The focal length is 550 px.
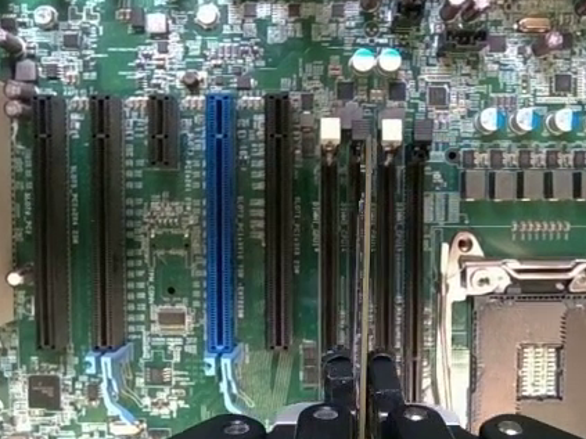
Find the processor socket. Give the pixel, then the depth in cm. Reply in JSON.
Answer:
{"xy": [536, 363], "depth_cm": 19.6}

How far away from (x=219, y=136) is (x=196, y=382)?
0.09 metres

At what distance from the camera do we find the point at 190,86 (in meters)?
0.20

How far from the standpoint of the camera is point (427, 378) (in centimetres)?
19.7

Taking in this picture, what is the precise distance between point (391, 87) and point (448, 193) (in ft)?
0.14

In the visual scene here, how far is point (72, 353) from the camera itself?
0.20 m

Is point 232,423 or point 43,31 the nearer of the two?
point 232,423

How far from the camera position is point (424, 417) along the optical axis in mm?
112

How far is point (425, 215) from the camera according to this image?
0.20 m

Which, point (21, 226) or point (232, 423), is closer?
point (232, 423)

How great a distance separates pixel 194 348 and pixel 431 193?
0.10 metres

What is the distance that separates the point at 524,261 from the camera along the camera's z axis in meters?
0.20

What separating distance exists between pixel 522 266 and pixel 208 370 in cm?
11.7

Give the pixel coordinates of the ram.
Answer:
[360, 266]

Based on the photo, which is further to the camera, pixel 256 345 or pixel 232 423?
pixel 256 345

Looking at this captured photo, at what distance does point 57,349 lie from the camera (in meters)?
0.19

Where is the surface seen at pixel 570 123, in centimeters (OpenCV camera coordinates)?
(9.7, -3.4, 18.7)

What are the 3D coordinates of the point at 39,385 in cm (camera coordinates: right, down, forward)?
(-9.3, 6.1, 20.4)

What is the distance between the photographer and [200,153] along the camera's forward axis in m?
0.20
